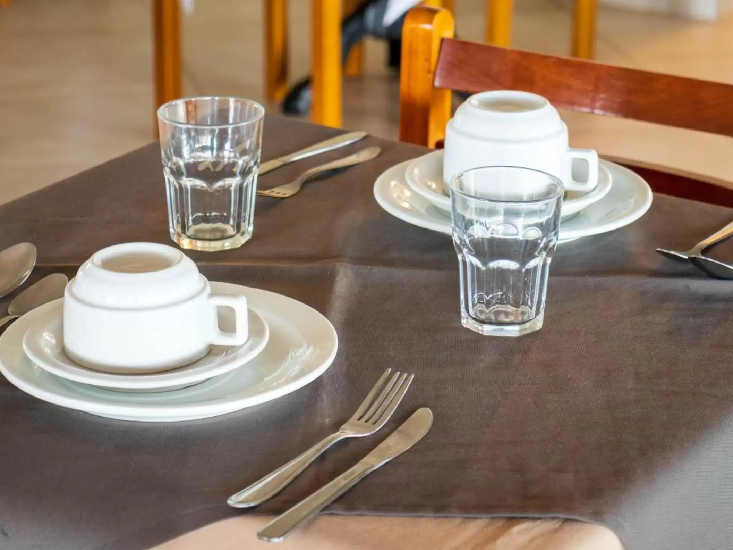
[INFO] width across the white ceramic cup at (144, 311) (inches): 3
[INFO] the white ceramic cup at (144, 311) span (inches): 4
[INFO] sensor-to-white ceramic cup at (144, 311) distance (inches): 43
